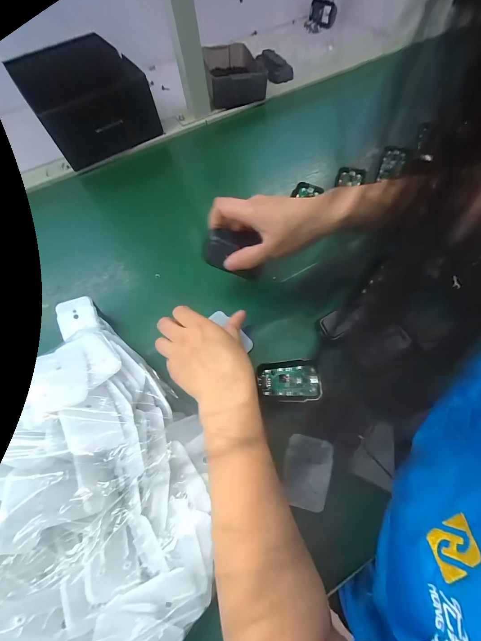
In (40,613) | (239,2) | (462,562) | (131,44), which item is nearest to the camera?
(462,562)

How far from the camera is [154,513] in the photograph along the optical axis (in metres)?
0.223

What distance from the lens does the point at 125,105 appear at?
45.4cm

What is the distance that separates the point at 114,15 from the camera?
0.651m

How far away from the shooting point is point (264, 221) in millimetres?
254

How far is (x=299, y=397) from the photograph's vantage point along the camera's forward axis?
0.266 meters

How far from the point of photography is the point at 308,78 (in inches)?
26.04

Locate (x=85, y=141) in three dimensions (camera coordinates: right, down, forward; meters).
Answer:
(-0.260, -0.300, 0.460)

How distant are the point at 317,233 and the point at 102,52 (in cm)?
56.0

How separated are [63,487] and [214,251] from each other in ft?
0.816

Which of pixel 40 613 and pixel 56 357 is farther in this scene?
pixel 56 357

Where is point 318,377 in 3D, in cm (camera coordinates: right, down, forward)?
(8.4, 6.2, 26.8)

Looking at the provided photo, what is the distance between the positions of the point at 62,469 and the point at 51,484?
0.040ft

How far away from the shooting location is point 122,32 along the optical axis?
2.287 ft

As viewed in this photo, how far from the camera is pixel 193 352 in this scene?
24.0 centimetres

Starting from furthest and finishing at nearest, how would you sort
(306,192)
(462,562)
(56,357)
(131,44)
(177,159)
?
(131,44) → (177,159) → (306,192) → (56,357) → (462,562)

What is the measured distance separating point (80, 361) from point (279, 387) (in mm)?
206

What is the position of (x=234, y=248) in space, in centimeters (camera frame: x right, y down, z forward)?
(-0.6, -7.6, 28.2)

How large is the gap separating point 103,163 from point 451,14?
3.105ft

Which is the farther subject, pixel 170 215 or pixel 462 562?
pixel 170 215

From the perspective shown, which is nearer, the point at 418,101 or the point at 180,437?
the point at 180,437

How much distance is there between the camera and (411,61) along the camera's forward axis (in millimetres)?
577

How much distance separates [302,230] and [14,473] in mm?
311
